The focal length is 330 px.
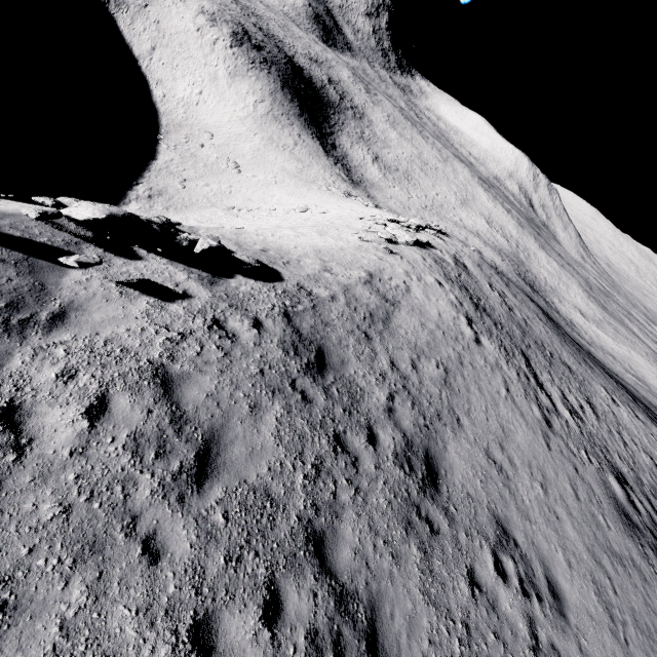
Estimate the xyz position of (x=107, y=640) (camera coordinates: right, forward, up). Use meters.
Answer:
(-2.60, 3.87, -3.67)

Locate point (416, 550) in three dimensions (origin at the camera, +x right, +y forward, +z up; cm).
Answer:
(183, 686, -464)

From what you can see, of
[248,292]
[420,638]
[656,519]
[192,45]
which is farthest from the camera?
[192,45]

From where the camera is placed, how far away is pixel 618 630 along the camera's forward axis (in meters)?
8.59

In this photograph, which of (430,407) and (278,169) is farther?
(278,169)

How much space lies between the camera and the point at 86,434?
506 cm

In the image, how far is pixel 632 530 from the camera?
41.0 feet

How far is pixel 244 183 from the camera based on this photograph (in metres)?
50.3

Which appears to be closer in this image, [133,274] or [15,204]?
[133,274]

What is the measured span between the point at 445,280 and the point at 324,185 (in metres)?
40.4

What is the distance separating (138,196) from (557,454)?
46193 mm

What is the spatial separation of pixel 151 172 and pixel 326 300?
152 feet

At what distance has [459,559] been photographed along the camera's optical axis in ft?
24.0

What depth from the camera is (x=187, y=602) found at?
446 centimetres

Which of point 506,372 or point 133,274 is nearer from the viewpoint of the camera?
point 133,274

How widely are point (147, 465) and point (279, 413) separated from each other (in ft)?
8.94

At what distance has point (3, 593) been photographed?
12.1ft

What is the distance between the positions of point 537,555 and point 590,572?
2.39 meters

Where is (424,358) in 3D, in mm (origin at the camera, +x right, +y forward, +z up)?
(3595, 12305, -1134)

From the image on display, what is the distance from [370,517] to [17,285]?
28.1 feet

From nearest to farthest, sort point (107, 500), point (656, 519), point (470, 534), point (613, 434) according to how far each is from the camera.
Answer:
1. point (107, 500)
2. point (470, 534)
3. point (656, 519)
4. point (613, 434)

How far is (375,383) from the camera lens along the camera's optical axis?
32.1ft

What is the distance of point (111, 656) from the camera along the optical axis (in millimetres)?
3805
